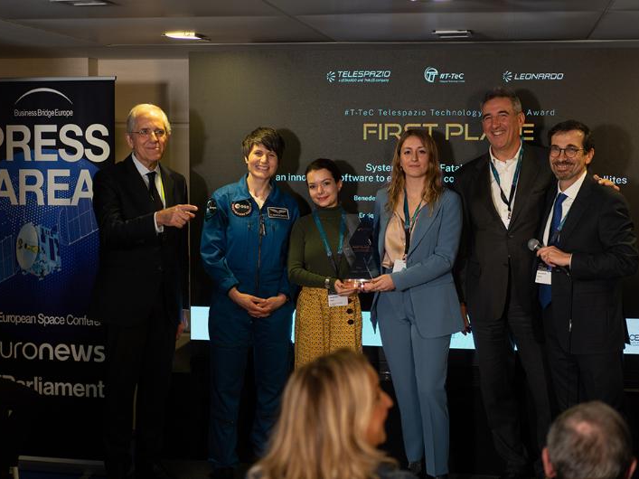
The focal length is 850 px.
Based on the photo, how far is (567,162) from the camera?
164 inches

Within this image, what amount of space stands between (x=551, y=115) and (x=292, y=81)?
61.3 inches

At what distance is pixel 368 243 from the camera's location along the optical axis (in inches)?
173

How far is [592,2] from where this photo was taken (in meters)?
3.97

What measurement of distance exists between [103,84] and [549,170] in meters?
2.72

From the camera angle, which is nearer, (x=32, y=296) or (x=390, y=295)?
(x=390, y=295)

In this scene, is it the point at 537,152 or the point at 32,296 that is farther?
the point at 32,296

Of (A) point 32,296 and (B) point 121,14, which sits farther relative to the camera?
(A) point 32,296

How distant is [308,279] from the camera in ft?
14.8

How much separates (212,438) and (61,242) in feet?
5.19

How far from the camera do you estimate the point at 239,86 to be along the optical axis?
5.21 meters

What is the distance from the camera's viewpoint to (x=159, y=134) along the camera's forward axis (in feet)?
15.1

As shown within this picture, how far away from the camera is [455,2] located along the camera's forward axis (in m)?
4.00

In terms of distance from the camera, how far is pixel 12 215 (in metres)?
5.38

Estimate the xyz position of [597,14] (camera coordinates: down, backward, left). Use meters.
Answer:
(-1.14, -4.28, -1.41)

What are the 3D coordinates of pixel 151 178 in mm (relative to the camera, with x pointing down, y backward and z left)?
(-328, -4596, 904)

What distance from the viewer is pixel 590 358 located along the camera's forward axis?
416cm

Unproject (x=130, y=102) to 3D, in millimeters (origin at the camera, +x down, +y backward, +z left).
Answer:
(-988, -6165, 1362)

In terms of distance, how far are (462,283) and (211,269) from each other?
4.47 feet

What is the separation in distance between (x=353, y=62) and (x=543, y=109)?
1.16 metres

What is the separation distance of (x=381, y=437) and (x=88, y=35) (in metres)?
3.68
